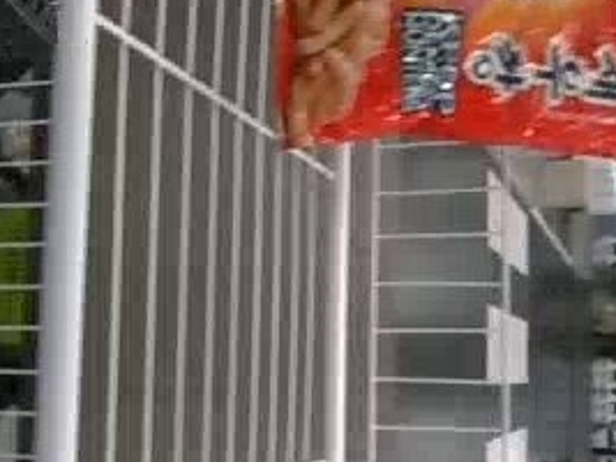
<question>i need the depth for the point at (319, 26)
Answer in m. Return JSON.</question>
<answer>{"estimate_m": 0.454}</answer>
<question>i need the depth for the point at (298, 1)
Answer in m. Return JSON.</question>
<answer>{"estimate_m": 0.457}</answer>
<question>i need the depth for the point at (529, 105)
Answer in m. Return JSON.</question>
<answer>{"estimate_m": 0.464}</answer>
